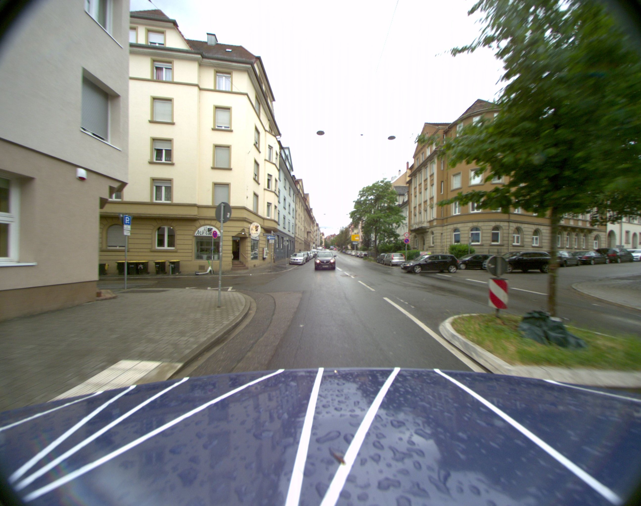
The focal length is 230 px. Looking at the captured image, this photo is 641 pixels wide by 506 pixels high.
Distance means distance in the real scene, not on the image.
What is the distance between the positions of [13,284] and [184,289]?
6545 mm

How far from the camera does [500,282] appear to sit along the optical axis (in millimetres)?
12864

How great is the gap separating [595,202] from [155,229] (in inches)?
881

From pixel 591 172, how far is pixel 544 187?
451 mm

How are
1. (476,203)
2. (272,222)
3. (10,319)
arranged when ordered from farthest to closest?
(272,222), (10,319), (476,203)

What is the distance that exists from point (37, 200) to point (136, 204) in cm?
1420

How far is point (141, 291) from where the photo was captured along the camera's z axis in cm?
1112

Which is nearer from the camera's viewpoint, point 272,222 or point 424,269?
point 424,269

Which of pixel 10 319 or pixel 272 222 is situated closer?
pixel 10 319

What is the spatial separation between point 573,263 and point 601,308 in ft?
68.6

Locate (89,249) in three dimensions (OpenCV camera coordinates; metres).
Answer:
(-6.66, -0.17, 6.46)

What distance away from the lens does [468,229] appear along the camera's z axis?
85.2 feet

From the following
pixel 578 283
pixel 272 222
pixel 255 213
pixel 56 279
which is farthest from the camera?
pixel 272 222

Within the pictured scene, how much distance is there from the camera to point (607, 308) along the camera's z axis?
24.8 ft

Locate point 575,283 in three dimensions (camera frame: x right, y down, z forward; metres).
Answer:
(14.59, 1.57, 12.93)

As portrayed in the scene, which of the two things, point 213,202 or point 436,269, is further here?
point 213,202

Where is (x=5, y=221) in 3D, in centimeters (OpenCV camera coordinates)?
(-711, -77, 506)

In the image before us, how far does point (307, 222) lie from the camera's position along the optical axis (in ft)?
232

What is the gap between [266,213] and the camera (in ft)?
79.1

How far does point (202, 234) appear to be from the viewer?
1819 cm

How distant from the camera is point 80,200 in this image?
244 inches

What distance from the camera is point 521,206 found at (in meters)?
3.80

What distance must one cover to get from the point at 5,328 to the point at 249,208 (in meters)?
15.8
